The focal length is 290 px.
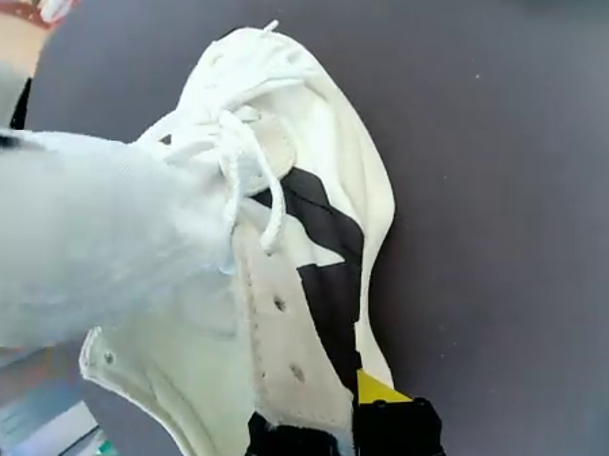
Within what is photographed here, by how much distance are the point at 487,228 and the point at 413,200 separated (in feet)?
0.17

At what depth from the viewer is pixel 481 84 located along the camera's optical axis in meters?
0.15

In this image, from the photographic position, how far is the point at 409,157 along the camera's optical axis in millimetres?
161

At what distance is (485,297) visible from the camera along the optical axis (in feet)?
0.49

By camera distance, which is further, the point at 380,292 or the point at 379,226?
the point at 380,292

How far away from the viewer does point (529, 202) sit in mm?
140

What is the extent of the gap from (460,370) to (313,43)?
0.822ft

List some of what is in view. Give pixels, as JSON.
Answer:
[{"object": "laces", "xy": [275, 215]}]

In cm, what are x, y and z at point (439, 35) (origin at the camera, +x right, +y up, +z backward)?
(8.7, 14.3, -15.4)

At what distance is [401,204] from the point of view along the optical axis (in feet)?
0.53

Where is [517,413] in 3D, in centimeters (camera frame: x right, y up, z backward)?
(15.9, -13.8, -13.6)

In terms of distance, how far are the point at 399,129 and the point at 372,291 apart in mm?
102

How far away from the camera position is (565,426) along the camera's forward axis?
4.69 inches

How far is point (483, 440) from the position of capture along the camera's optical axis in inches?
5.59

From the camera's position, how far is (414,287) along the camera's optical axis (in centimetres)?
16.0

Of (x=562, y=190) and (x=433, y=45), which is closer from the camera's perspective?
(x=562, y=190)

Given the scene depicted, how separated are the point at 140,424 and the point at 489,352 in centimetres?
36.2
